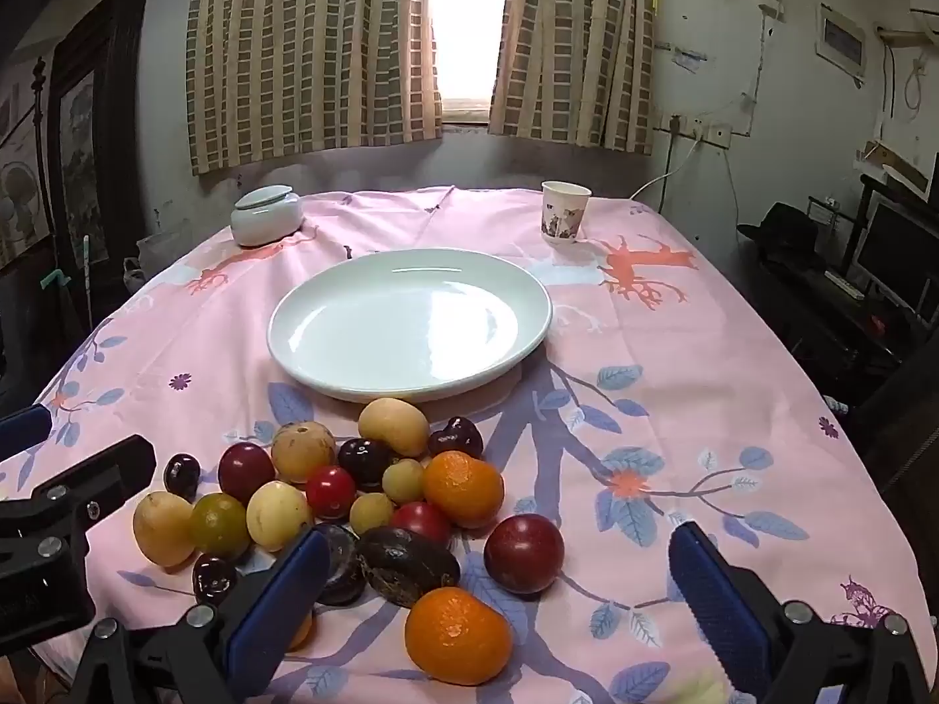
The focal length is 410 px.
Robot gripper fingers open to 6.5cm: is the tan round fruit at (387, 419) too wide to fit between them? Write 1 for yes and 0 for no.

0

With the wrist camera held in place, toward which side should the small yellowish round fruit at (276, 512) be moved to centre it horizontally in the image?

right

Relative to the big white round plate at (420, 324), how far left/right, up/down and forward/back is the bright orange mandarin at (457, 638), using the camera's directions? (in centimeters) Use signs: + is right and up and forward.

(5.8, -17.0, -22.8)

which direction in depth does the small yellowish round fruit at (276, 512) travel to get to the big white round plate at (420, 324): farther from the camera or closer to it?

farther

Would carrying the big white round plate at (420, 324) to the tan round fruit at (387, 419) move it farther from the camera or closer to the camera?

closer

Taking the tan round fruit at (387, 419) as the starting point, is the bright orange mandarin up or down in the frame?

down

If the bright orange mandarin were slid to the small yellowish round fruit at (276, 512), which way would it move in the image, down or up?

up

